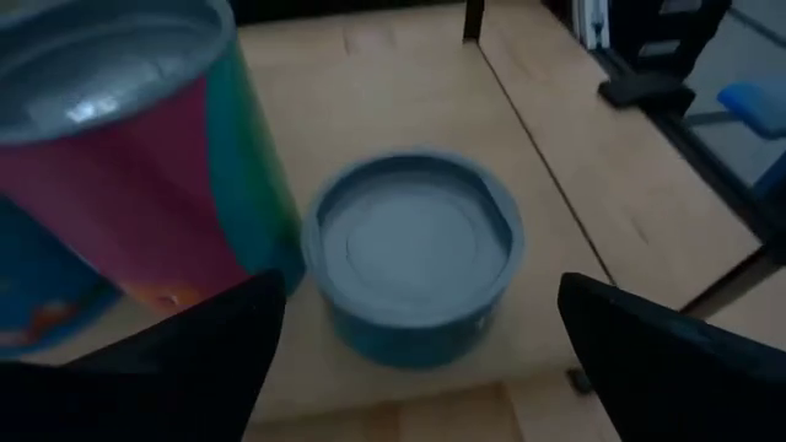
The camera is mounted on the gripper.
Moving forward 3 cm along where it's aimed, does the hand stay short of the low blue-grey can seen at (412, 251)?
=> No
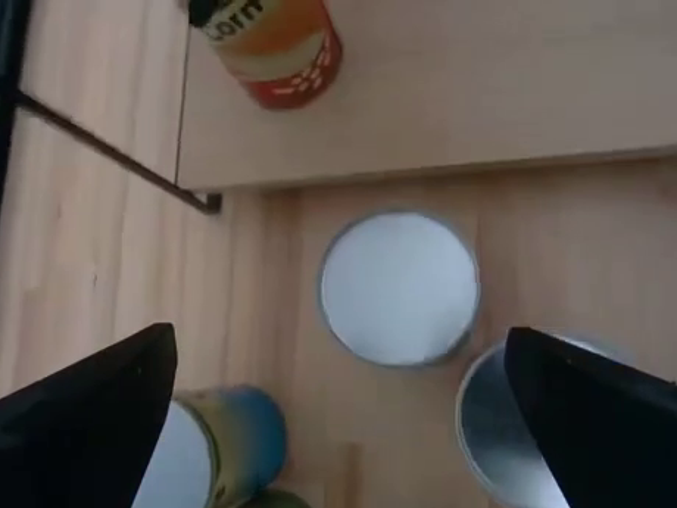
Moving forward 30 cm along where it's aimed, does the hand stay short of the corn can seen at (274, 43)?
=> No
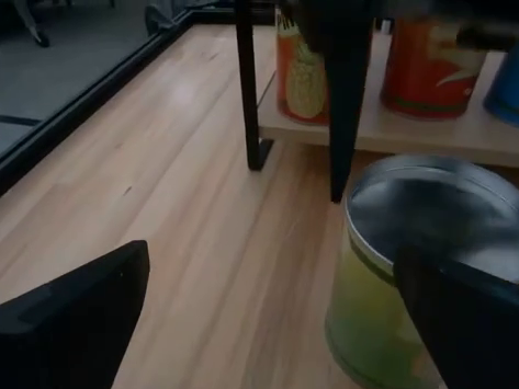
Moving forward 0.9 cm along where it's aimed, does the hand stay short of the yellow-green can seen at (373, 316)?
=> Yes
